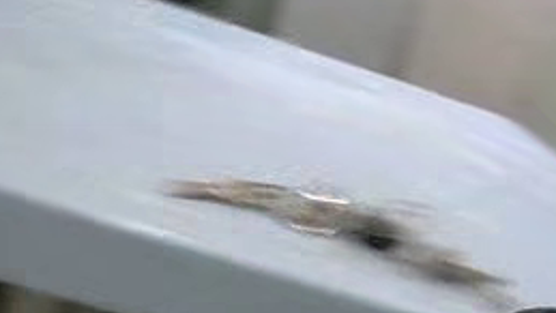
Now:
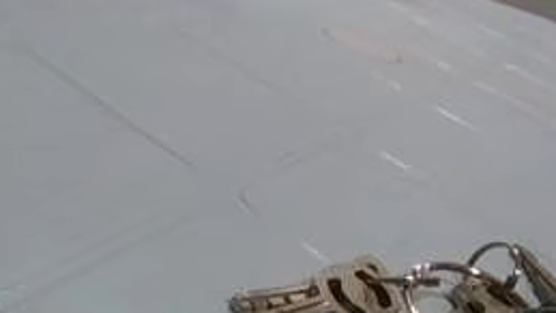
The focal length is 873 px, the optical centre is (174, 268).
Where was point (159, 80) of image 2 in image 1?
[163, 117]
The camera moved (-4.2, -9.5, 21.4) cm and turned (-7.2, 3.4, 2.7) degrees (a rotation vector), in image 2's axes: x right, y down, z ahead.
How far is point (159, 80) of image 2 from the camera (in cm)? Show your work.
In image 1: (163, 117)
Lens distortion: small
With the camera's turn undone = (163, 117) rotated by (7.2, -3.4, -2.7) degrees = (100, 2)
Shift in y = 2 - 80 = -78 px
Pixels from centre = 2 - 268 = -266 px
Depth = (focal length * move down - pixels from centre * move ahead) / shift = (873 * (-9.5) - (-266) * 21.4) / (-78) = (-8293.5 - (-5692.4)) / (-78) = -2601.1 / (-78) = 33.3 cm
